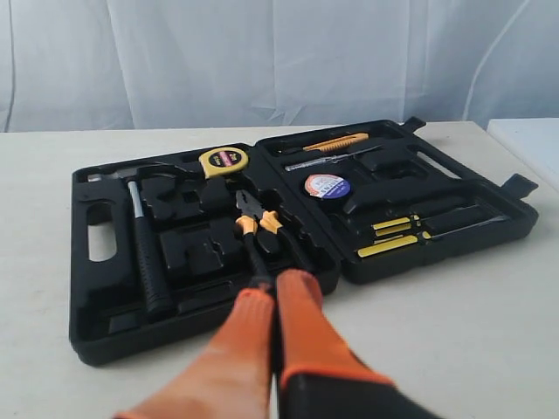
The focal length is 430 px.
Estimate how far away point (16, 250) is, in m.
0.422
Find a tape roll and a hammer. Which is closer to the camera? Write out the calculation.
Tape roll: pixel (325, 185), depth ≈ 47.0 cm
Hammer: pixel (143, 249), depth ≈ 37.9 cm
Compare the depths: 37.9 < 47.0
Closer to the camera: hammer
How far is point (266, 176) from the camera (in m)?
0.491
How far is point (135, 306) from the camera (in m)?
0.336
